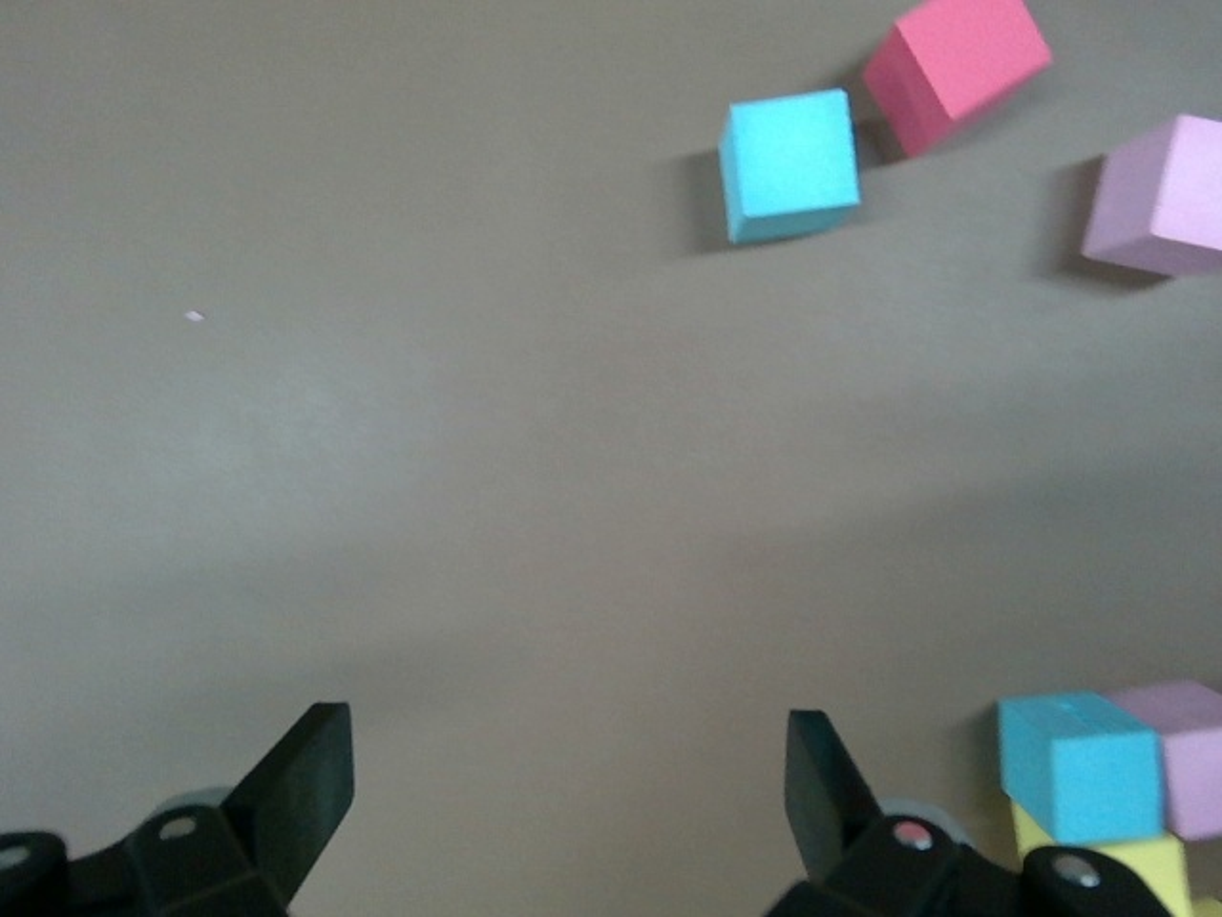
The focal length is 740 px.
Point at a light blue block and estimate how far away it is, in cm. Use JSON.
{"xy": [1079, 759], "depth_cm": 40.7}
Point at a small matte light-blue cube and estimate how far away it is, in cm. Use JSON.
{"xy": [787, 148], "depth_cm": 39.0}
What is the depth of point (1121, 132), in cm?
44.1
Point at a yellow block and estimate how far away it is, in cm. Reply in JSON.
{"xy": [1156, 858], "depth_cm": 40.7}
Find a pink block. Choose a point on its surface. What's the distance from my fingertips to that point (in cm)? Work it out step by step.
Where the fingertips would meet: pixel (570, 746), depth ≈ 16.4 cm
Pink block: pixel (1156, 220), depth ≈ 38.6 cm
Ahead = object depth − fingertip depth = 38.6 − 16.4 = 22.2 cm
Right of the fingertips ≈ 29.4 cm
Down from the fingertips ≈ -19.2 cm
Straight-line distance = √(ahead² + right² + down²) = √(22.2² + 29.4² + (-19.2)²) = 41.5 cm
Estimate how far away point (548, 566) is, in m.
0.468
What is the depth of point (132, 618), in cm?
47.9
